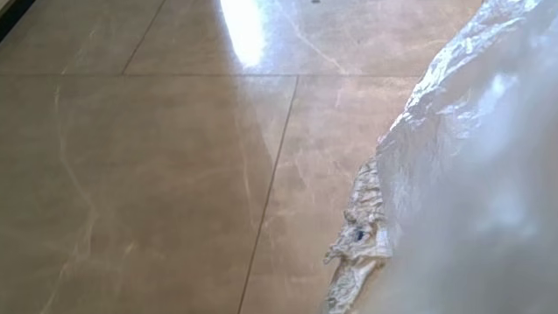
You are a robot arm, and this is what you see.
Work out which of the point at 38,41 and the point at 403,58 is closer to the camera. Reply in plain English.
Of the point at 38,41 and the point at 403,58, the shallower in depth is the point at 403,58.
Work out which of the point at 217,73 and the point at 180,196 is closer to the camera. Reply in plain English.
Of the point at 217,73 and the point at 180,196, the shallower in depth is the point at 180,196.
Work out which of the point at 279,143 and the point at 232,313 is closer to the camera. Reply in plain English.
Of the point at 279,143 and the point at 232,313, the shallower in depth is the point at 232,313.
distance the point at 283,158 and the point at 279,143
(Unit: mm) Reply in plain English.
The Euclidean distance from the point at 283,158 to the point at 279,143 measures 42 mm.
